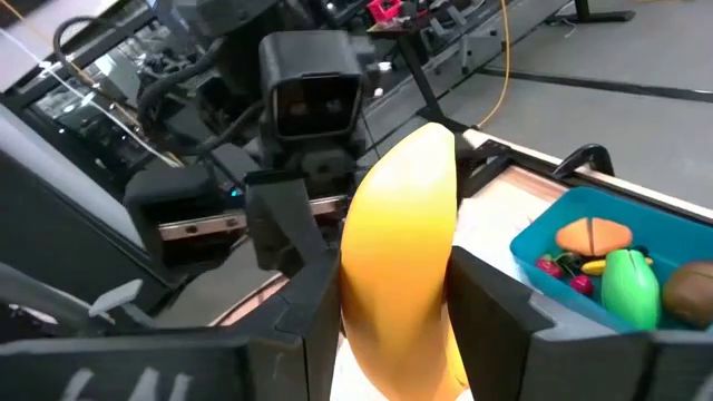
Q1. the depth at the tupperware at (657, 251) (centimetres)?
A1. The distance between the lens and the tupperware at (657, 251) is 39.2 cm.

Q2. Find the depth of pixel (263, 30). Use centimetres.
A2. In this image, the depth of pixel (263, 30) is roughly 20.7 cm.

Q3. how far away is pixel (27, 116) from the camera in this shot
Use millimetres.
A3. Seen from the camera, pixel (27, 116) lies at a depth of 2819 mm.

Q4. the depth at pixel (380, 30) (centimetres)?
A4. The camera sees pixel (380, 30) at a depth of 247.1 cm.

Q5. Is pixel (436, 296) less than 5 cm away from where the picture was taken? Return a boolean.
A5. false

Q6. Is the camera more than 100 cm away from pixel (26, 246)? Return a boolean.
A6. true

